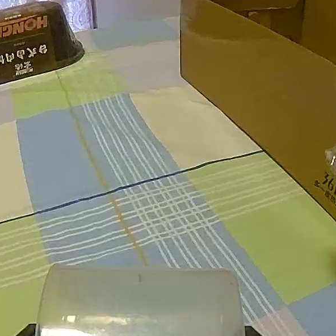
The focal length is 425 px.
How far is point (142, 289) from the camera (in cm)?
14.4
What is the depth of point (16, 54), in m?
0.554
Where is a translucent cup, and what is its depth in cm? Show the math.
Location: (137, 327)
Edges: (36, 329), (244, 329)
Apparent size = 244 - 36 = 208 px
Physical size ≈ 6.8 cm
Depth = focal length * physical size / apparent size = 425 * 6.8 / 208 = 13.9 cm
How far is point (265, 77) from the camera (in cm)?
37.5
